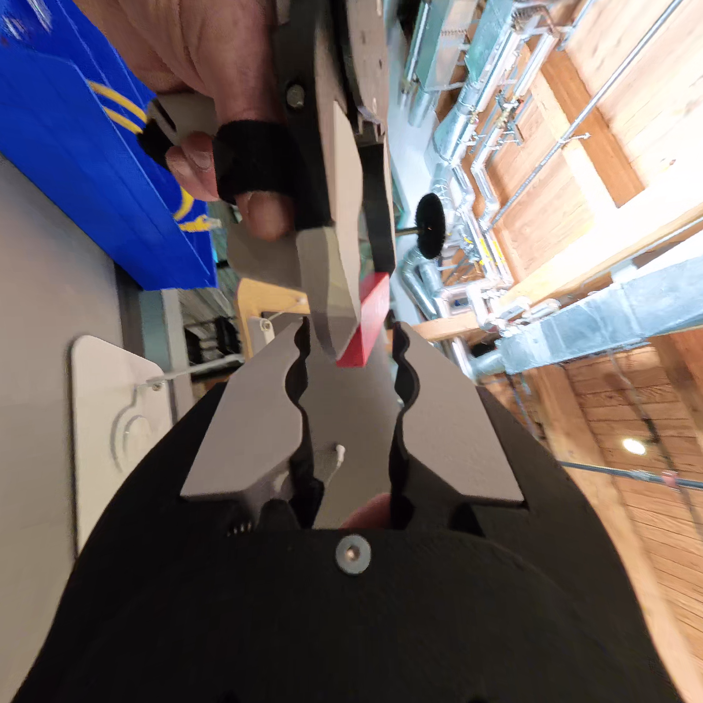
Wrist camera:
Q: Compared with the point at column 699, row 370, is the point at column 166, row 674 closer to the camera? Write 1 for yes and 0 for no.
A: 1
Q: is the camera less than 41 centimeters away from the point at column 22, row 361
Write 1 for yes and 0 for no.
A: 1
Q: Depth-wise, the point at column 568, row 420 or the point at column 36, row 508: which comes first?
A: the point at column 36, row 508
